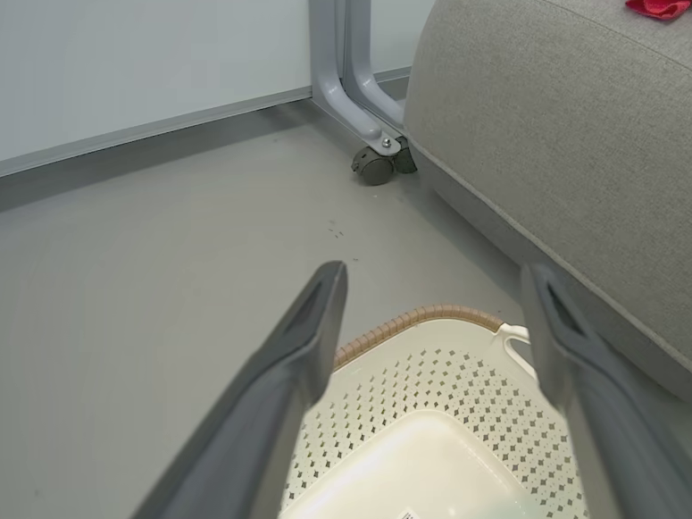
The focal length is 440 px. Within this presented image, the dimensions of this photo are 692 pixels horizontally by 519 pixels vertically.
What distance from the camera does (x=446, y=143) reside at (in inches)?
21.54

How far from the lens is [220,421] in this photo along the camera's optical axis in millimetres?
74

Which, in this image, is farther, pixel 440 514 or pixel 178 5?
pixel 178 5

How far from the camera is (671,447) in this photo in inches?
2.26

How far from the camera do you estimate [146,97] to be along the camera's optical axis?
2.123 ft

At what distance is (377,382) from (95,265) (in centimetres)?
41.6

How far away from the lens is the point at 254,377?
0.272 ft

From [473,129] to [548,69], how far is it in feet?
0.374

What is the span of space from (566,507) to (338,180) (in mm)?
573

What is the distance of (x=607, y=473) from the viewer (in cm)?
5.9

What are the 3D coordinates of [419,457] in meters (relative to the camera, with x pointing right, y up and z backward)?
(0.074, -0.203, -0.424)

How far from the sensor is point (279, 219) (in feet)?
2.212

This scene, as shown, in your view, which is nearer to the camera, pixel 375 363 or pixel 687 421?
pixel 375 363

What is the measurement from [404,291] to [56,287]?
42.6 centimetres

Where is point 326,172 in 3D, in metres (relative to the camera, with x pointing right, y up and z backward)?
(-0.030, 0.146, -0.757)

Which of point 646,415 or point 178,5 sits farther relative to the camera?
point 178,5

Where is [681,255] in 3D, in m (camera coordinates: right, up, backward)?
(0.295, 0.006, -0.337)

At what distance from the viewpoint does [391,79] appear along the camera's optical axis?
33.70 inches

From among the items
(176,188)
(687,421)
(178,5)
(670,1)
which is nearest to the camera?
(670,1)

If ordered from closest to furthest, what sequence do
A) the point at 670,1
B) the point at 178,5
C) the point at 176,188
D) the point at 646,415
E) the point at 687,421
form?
1. the point at 646,415
2. the point at 670,1
3. the point at 687,421
4. the point at 178,5
5. the point at 176,188

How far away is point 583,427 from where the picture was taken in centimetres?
6.9

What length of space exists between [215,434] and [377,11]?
82.1 cm

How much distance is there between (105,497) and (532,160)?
0.526 meters
